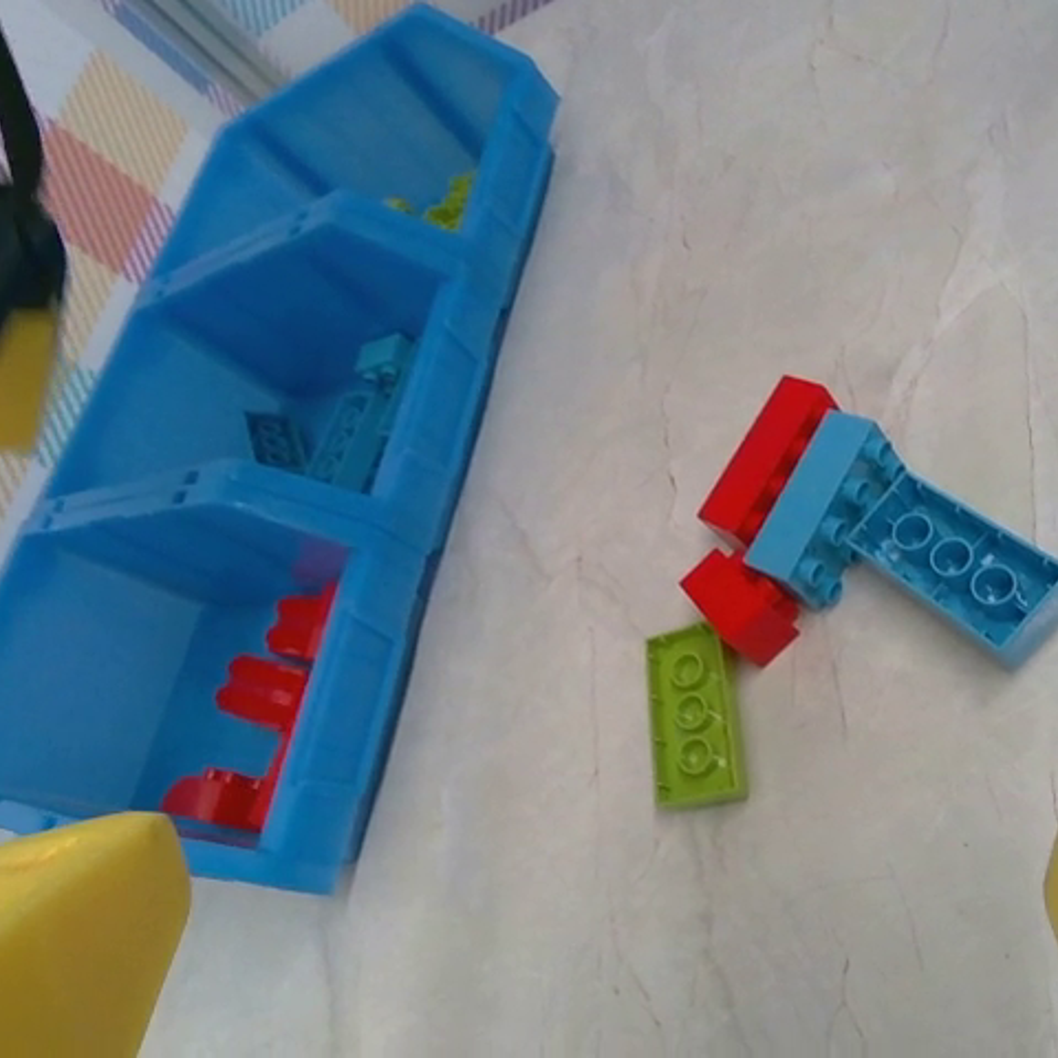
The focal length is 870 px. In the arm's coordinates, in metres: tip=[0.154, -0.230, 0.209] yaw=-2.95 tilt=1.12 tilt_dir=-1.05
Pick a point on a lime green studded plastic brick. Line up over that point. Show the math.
Lime green studded plastic brick: at (699, 715)
Spot straight below the gripper: (1019, 982)
Gap right in the image ≈ -0.085 m
Gap up in the image ≈ 0.090 m
Image right, in the arm's axes = (cos(yaw), sin(yaw)) = (cos(-2.95), sin(-2.95)) = (-0.982, -0.190)
Image up, in the arm's axes = (-sin(yaw), cos(yaw)) = (0.190, -0.982)
Move = gap right × image right + gap up × image up = -0.085 × (-0.982, -0.190) + 0.090 × (0.190, -0.982) = (0.101, -0.072) m
New position = tip + move = (0.154, -0.230) + (0.101, -0.072) = (0.255, -0.302) m
Distance to move = √(0.101² + (-0.072)²) = 0.124 m
Already lined up (within 0.02 m)? 0.124 ≥ 0.02, so no
